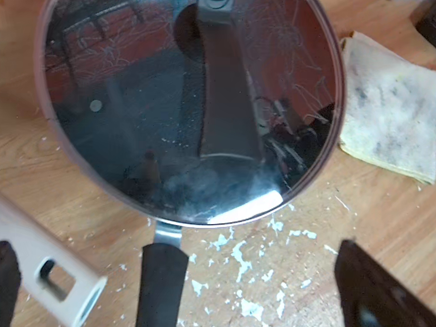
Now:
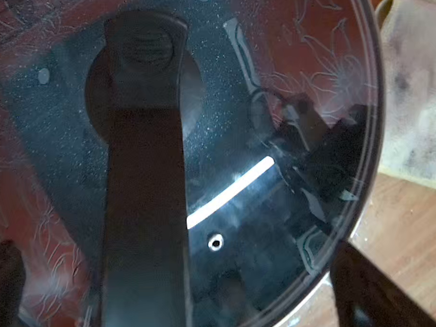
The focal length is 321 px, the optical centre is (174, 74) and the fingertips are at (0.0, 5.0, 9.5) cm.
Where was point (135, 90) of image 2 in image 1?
[209, 15]
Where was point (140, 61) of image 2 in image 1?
out of view
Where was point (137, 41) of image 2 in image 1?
out of view
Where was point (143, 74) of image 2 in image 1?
[213, 6]
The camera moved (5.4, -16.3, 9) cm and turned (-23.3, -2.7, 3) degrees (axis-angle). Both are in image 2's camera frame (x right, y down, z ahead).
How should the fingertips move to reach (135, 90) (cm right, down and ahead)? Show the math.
Same point in image 1: (209, 15)
Lens distortion: small
With the camera's turn undone = (209, 15) rotated by (23.3, 2.7, -3) degrees = (225, -144)
Parallax in y = -144 - 90 = -234 px
Pixels from centre = -144 - 74 = -218 px
Depth = (focal length · move down - pixels from centre · move ahead) / parallax = (321 · (-16.3) - (-218) · 9) / (-234) = (-5232.3 - (-1962)) / (-234) = -3270.3 / (-234) = 14.0 cm
Right of the camera = (x - centre x) · depth / focal length = (135 - 174) · 14.0 / 321 = -1.7 cm
Down from the camera = (y - centre y) · depth / focal length = (90 - 74) · 14.0 / 321 = 0.7 cm
From the fingertips = (right, down, depth) - fingertips = (-1.7, 0.7, 14.0) - (0.0, 5.0, 9.5) = (-1.7, -4.3, 4.5) cm
Would closing now pinch that exact spot? no
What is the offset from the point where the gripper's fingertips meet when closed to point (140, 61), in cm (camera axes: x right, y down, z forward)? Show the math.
Same point in image 1: out of view, so can't triangulate
Depth ≈ 13.3 cm
Right of the camera = (x - centre x) · depth / focal length = (140 - 174) · 13.3 / 321 = -1.4 cm
Down from the camera = (y - centre y) · depth / focal length = (61 - 74) · 13.3 / 321 = -0.5 cm
From the fingertips = (right, down, depth) - fingertips = (-1.4, -0.5, 13.3) - (0.0, 5.0, 9.5) = (-1.4, -5.5, 3.8) cm
Would closing now pinch that exact spot? no
